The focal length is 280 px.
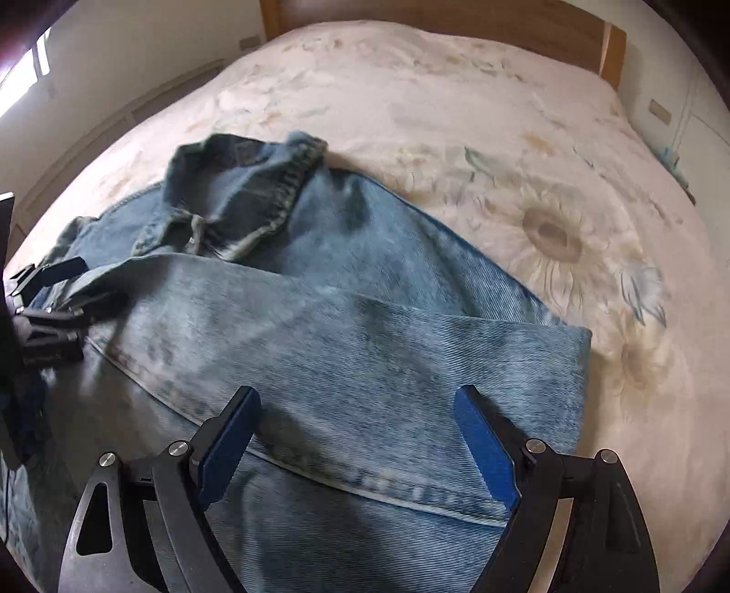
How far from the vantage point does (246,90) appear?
0.486 m

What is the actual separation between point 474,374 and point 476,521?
0.061 metres

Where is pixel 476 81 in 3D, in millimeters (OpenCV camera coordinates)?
(264, -520, 438)

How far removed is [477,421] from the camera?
3.36 inches

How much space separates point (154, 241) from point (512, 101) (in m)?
0.587

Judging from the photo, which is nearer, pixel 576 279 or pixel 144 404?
pixel 144 404

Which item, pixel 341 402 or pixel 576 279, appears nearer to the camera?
pixel 341 402

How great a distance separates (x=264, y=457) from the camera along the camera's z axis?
4.02 inches

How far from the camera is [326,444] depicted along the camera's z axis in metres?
0.104

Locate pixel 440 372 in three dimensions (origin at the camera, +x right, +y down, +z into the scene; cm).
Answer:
(3.3, 2.5, 11.2)

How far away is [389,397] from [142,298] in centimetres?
16.8

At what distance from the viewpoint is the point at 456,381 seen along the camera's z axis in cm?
11.0

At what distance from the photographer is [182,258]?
0.153m

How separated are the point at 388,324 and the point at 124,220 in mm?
293

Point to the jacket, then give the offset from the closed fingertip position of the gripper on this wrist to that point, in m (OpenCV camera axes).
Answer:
(365, 319), offset (0.001, -0.033, 0.000)

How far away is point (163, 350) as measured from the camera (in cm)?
13.0

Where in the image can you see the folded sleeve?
(319,329)

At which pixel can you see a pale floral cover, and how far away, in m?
(502,136), 0.251 m

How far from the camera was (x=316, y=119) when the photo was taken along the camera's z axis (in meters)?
0.290
